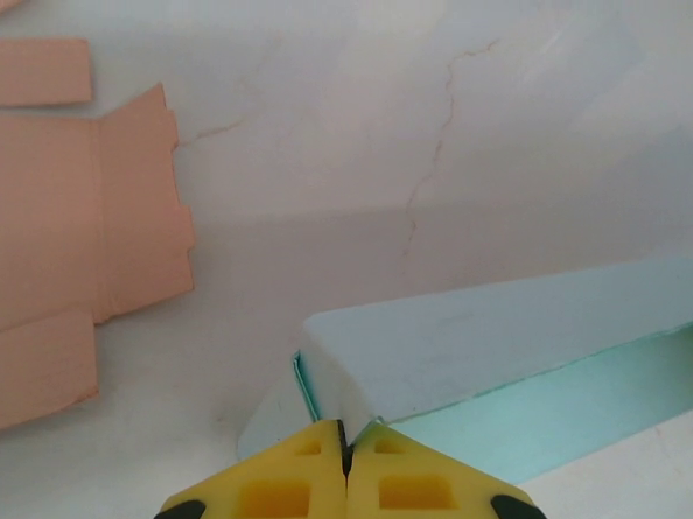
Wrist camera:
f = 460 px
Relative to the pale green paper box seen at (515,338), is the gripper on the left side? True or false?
true
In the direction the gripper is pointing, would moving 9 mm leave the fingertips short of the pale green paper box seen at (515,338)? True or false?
true
